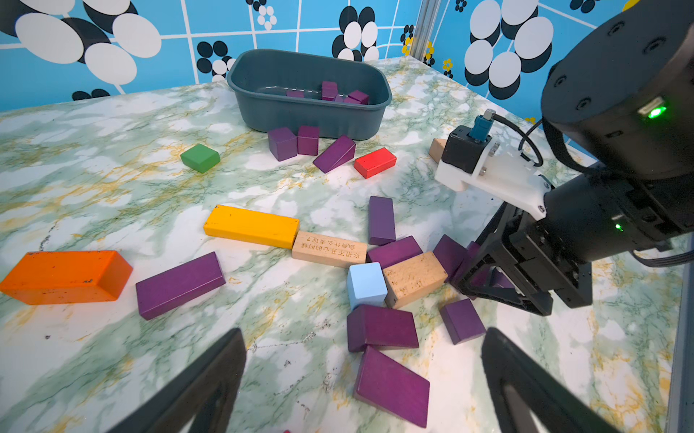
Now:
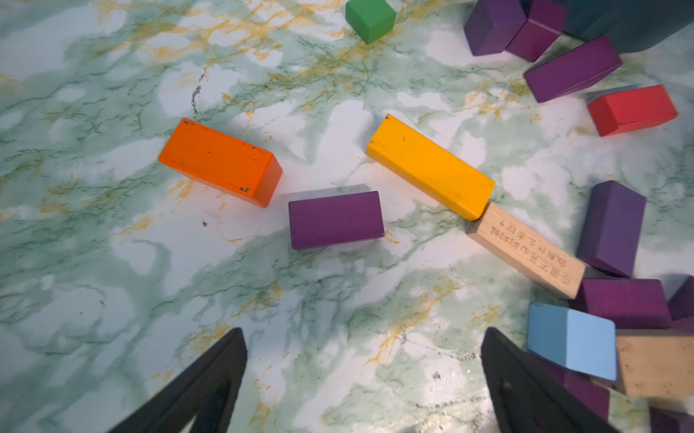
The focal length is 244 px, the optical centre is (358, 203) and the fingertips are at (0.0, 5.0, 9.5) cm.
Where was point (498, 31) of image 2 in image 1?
[283, 146]
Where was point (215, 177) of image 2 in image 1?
[58, 282]
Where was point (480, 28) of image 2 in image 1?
[274, 147]
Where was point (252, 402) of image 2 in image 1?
out of view
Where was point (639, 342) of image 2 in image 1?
[396, 266]
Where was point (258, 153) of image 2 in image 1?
[103, 254]
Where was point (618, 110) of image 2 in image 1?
[364, 163]
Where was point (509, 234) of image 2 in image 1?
[314, 243]
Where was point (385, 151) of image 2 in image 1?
[217, 226]
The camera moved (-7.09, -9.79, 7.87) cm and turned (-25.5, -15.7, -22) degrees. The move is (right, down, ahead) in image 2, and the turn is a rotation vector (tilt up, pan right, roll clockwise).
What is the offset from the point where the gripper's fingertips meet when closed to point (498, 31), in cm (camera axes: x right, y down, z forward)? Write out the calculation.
Same point in image 1: (283, 146)
Lens distortion: small
Without the rotation = (283, 146) rotated by (25.5, 15.7, 22) degrees = (398, -3)
Parallax in x = 398 - 498 = -100 px
Pixels from centre = 398 - 358 = 40 px
Depth = (focal length * move right - pixels from centre * move ahead) / parallax = (244 * (-7.09) - 40 * 7.87) / (-100) = (-1729.96 - 314.8) / (-100) = -2044.76 / (-100) = 20.4 cm
Right of the camera: about 11.7 cm
Down from the camera: about -13.5 cm
Offset = (right, down, depth) - fingertips = (11.7, -13.5, 20.4) - (0.0, 5.0, 9.5) = (11.7, -18.5, 10.9) cm
Would the fingertips close on that exact spot? no
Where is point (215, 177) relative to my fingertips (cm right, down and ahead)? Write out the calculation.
Same point in image 1: (58, 282)
Lens distortion: small, but non-square pixels can throw off triangulation
Estimated depth: about 14.1 cm
Right of the camera = (x - centre x) * depth / focal length = (215 - 358) * 14.1 / 244 = -8.3 cm
Down from the camera = (y - centre y) * depth / focal length = (177 - 203) * 14.1 / 244 = -1.5 cm
Offset = (right, down, depth) - fingertips = (-8.3, -1.5, 14.1) - (0.0, 5.0, 9.5) = (-8.3, -6.5, 4.6) cm
Would the fingertips close on that exact spot? no
